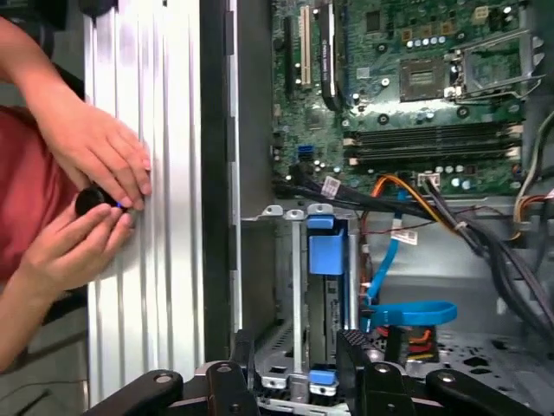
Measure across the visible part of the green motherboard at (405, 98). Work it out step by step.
Real span: about 24.7 cm
Edges: (273, 98), (524, 98)
Span in the image = 524 - 273 = 251 px
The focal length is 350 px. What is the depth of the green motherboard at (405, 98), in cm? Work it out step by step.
Distance from the camera = focal length * real span / span in the image = 350 * 24.7 / 251 = 34.4 cm
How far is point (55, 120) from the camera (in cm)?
44.0
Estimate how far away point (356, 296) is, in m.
0.239
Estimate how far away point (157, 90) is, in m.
0.461
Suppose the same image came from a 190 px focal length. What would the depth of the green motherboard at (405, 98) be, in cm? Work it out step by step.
Distance from the camera = focal length * real span / span in the image = 190 * 24.7 / 251 = 18.7 cm
